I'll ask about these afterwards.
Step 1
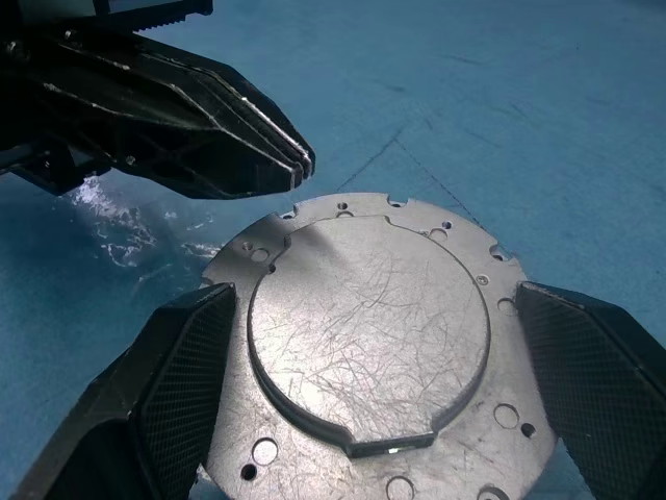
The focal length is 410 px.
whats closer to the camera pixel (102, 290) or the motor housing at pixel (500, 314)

motor housing at pixel (500, 314)

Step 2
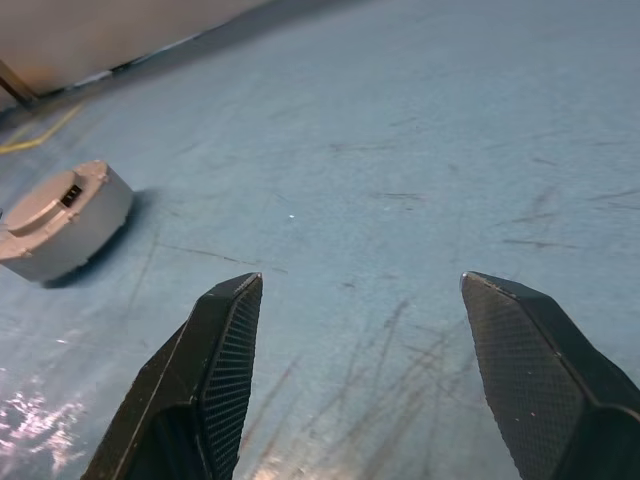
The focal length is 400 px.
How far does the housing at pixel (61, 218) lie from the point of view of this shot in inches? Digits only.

9.2

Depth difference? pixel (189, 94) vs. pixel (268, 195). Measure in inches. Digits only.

6.3

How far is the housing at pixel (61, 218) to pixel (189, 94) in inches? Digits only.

7.8

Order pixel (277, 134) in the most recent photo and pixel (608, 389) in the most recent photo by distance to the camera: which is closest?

pixel (608, 389) in the most recent photo

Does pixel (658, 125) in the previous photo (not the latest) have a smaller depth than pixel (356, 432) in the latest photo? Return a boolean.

False

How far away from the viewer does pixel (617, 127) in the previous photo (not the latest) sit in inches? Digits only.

8.3

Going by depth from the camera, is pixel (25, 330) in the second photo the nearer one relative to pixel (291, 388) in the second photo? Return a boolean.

False

